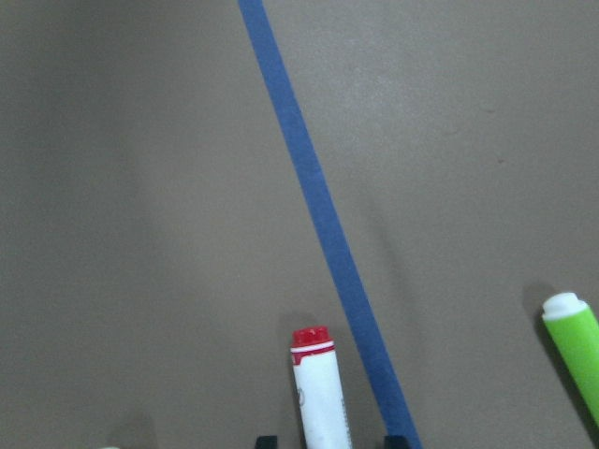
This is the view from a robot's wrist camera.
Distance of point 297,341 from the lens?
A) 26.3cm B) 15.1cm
B
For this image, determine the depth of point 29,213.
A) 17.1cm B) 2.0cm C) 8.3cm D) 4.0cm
A
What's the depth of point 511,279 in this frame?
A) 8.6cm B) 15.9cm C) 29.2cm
B
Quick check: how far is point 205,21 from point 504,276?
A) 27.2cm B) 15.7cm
B
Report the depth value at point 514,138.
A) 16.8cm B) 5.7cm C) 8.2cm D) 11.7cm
A
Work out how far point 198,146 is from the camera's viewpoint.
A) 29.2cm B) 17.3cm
B
